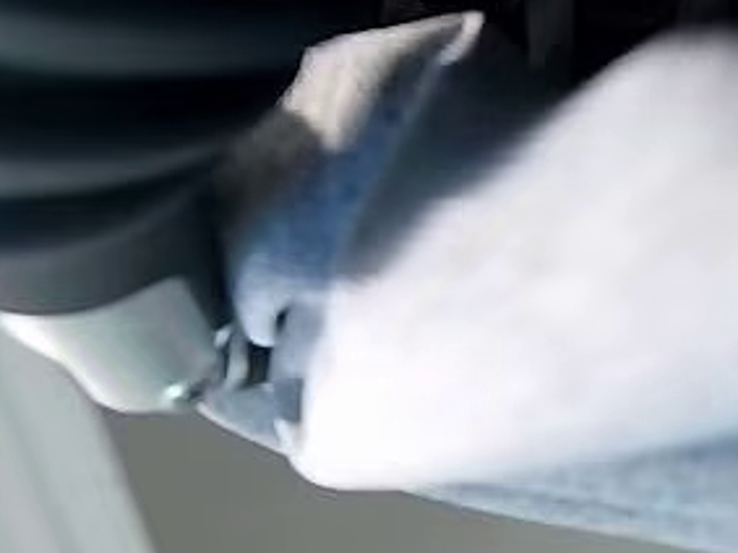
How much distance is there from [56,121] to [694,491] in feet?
0.232

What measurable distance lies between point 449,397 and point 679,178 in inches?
1.38

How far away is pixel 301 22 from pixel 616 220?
0.035 meters

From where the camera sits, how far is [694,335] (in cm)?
7.1

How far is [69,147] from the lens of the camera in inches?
3.25

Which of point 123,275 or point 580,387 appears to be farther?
point 123,275

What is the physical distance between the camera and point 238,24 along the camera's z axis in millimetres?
78

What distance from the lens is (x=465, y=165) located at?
0.290 feet

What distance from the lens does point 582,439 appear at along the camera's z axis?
0.269ft

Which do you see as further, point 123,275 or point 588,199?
point 123,275

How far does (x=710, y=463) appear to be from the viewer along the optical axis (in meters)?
0.077

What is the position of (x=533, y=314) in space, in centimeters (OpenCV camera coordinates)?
(1.7, 0.4, 8.3)

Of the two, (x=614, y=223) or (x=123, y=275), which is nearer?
(x=614, y=223)

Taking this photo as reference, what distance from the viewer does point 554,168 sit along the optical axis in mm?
80

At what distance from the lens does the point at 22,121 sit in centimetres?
8.0

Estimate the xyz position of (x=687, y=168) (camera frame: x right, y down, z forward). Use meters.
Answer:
(0.029, -0.010, 0.072)

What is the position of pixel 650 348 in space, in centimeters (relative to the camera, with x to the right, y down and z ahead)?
(2.6, 0.7, 7.4)

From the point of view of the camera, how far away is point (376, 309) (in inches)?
3.83

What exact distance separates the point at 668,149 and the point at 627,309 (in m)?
0.015

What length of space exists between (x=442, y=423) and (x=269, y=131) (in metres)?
0.043
